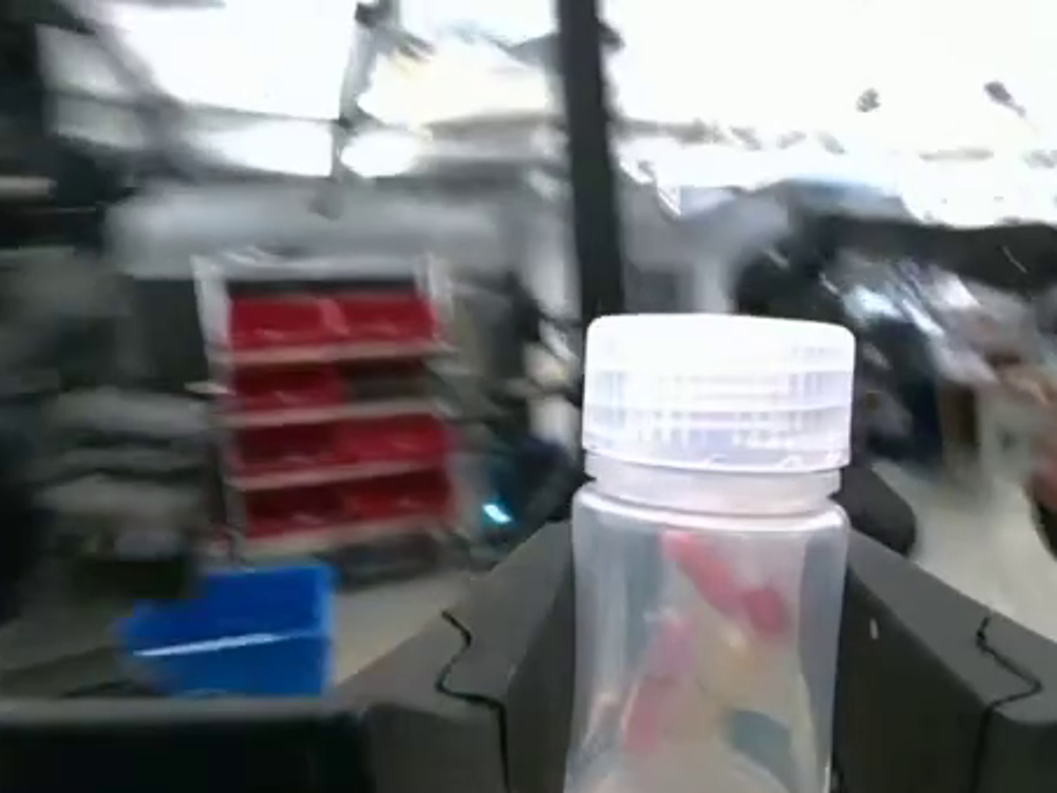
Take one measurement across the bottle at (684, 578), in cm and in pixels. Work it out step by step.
Actual span ≈ 3.1 cm
Edge pixels: (576, 574), (842, 585)
Apparent span = √((842 - 576)² + (585 - 574)²) = 266 px
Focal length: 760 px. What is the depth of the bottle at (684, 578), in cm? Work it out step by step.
Depth = focal length · actual span / apparent span = 760 · 3.1 / 266 = 8.9 cm
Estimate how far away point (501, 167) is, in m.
3.483
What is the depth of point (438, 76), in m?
3.241
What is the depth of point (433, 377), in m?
3.704
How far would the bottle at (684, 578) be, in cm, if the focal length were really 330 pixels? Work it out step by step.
Depth = focal length · actual span / apparent span = 330 · 3.1 / 266 = 3.8 cm
